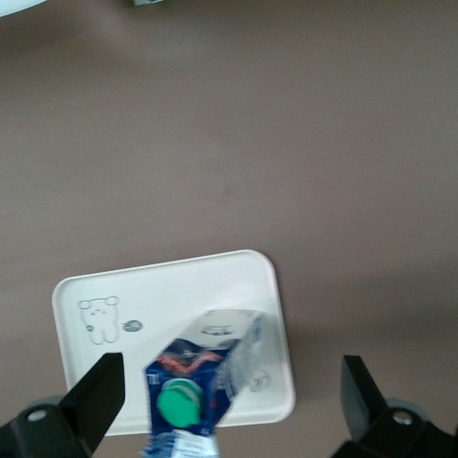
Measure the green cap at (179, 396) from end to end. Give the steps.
Real size: about 3.7 cm
Opposite edges: (176, 427), (182, 379)
Size in pixels = sqrt((182 - 176)^2 + (427 - 379)^2) = 48 px
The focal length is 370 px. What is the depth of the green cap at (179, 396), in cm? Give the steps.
Distance = focal length * real size / size in pixels = 370 * 3.7 / 48 = 28.5 cm
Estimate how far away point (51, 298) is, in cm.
51.7
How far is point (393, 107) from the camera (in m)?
0.44
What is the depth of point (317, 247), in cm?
45.6
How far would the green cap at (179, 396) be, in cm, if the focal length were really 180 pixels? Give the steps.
Distance = focal length * real size / size in pixels = 180 * 3.7 / 48 = 13.9 cm
